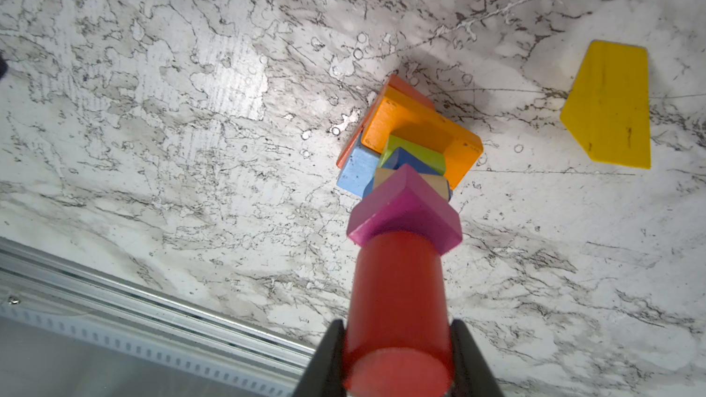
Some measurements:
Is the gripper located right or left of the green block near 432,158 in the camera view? Left
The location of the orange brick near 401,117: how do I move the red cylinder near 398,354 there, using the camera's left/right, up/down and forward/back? 0.1 cm right / 6.1 cm up / 8.1 cm forward
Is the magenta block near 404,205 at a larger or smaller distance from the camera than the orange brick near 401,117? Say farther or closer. Closer
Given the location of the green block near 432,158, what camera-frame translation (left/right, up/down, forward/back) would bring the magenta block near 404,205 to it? 1.4 cm right / 1.4 cm up / 5.2 cm forward
